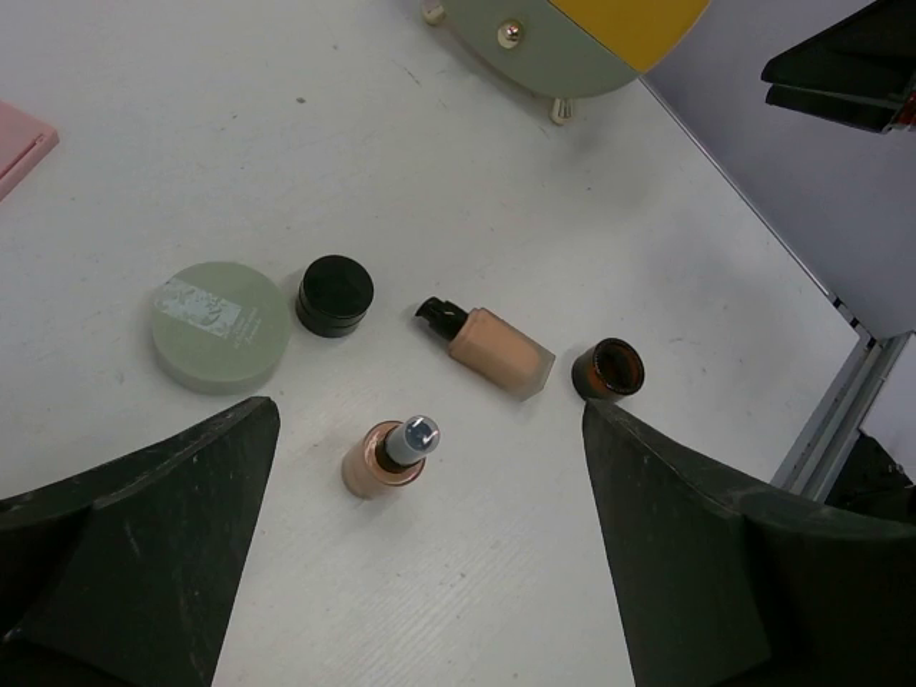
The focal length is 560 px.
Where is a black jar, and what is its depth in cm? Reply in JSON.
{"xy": [337, 296], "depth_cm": 35.1}
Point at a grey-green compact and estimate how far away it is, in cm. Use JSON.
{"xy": [219, 324], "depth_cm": 32.0}
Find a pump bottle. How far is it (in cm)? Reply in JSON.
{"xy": [390, 455], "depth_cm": 29.0}
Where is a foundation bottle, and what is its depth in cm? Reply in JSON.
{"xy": [487, 348], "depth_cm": 38.3}
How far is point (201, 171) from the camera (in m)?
0.382
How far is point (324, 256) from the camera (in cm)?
35.8
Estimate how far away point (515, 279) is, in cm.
45.3
